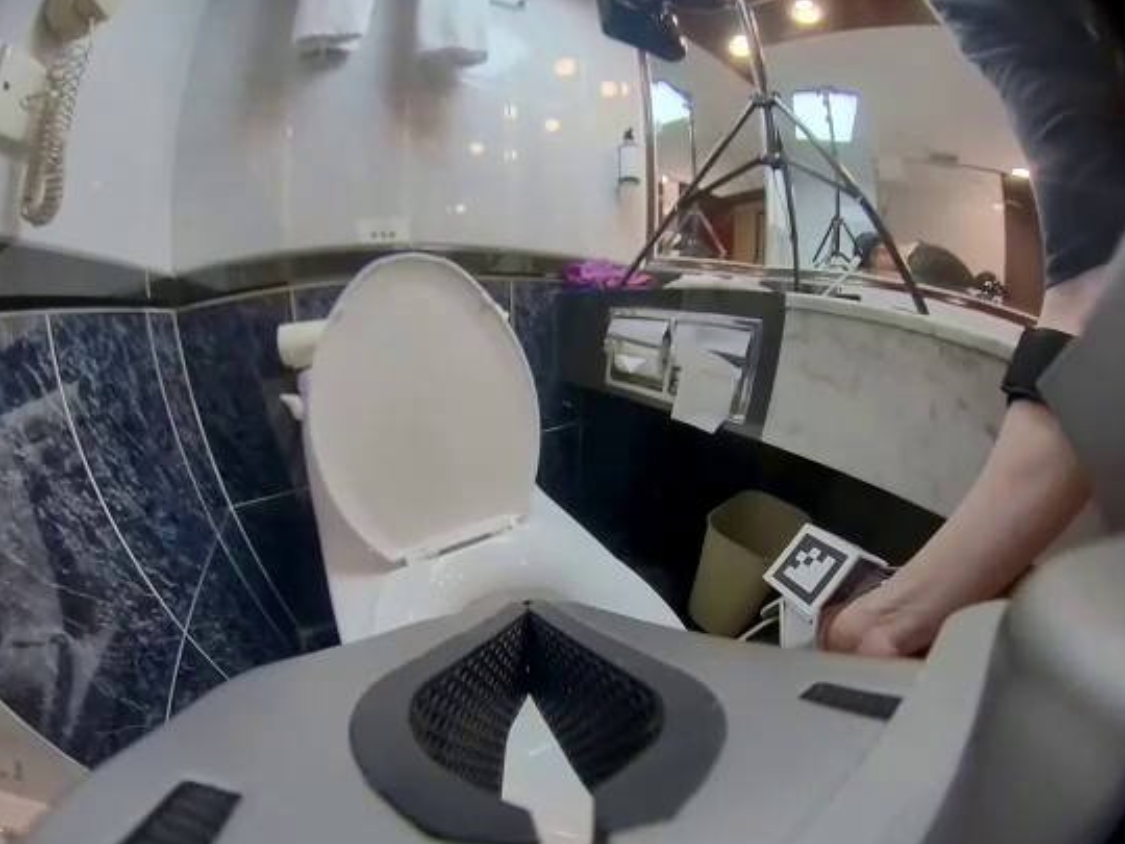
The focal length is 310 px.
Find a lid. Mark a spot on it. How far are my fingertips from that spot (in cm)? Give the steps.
Where the fingertips would meet: at (542, 589), depth ≈ 11.0 cm
Lid: at (421, 405), depth ≈ 45.4 cm
Forward = object depth - fingertip depth = 45.4 - 11.0 = 34.4 cm
Right of the fingertips ≈ -15.4 cm
Down from the fingertips ≈ -11.1 cm
Straight-line distance = √(forward² + right² + down²) = √(34.4² + (-15.4)² + (-11.1)²) = 39.3 cm
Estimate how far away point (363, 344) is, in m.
0.400
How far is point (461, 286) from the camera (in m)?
0.450
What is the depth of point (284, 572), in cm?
63.1
